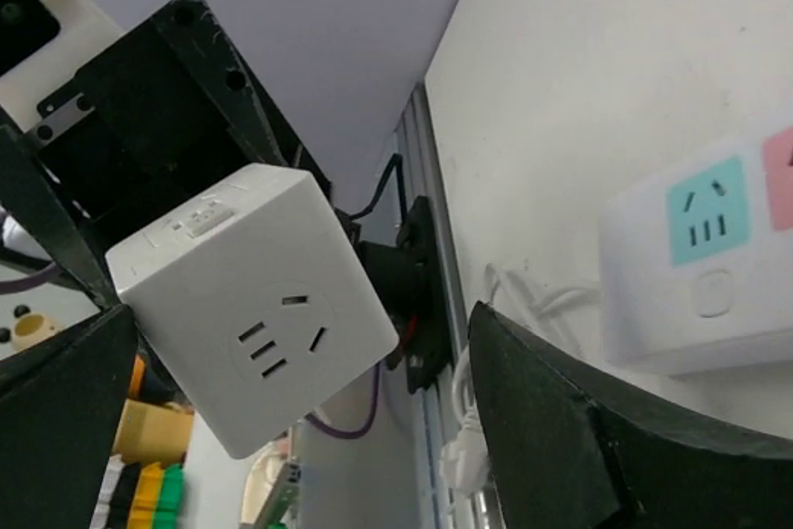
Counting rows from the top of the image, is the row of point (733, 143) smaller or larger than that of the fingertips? Smaller.
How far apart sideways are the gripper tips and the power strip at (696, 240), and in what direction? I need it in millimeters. right 142
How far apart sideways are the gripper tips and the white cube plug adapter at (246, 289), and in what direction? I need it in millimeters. left 14
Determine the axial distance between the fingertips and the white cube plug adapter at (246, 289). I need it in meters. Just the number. 0.008
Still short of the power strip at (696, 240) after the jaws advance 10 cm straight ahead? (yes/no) No.
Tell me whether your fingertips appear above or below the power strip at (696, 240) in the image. Below.
